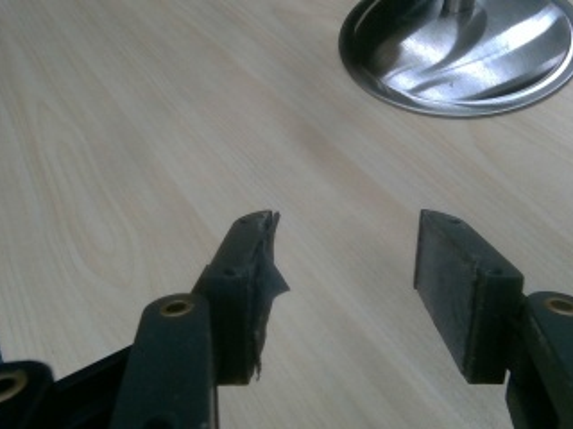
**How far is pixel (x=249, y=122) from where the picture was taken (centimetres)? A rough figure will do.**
~24 centimetres

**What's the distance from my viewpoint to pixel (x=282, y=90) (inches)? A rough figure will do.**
~10 inches

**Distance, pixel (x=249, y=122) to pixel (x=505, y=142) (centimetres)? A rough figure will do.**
~14 centimetres

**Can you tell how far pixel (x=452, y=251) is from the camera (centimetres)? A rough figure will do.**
~8 centimetres

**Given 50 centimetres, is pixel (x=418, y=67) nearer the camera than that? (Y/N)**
Y

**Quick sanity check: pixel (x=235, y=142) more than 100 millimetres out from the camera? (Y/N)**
Y

